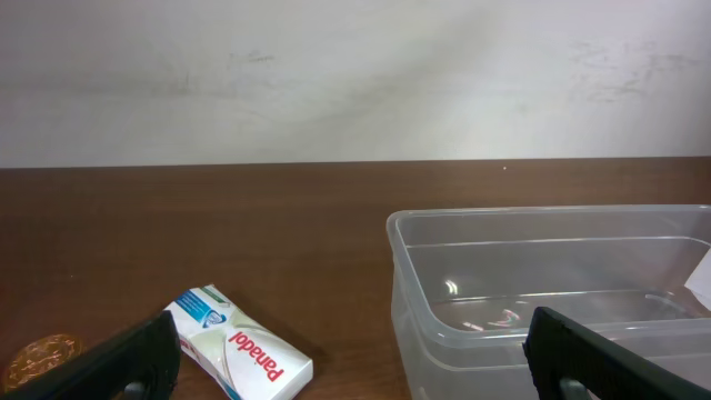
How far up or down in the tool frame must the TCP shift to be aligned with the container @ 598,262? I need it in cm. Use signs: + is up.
-13.3
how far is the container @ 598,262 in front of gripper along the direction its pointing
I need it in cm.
21.3
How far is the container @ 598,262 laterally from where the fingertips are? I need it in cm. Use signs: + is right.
23.3
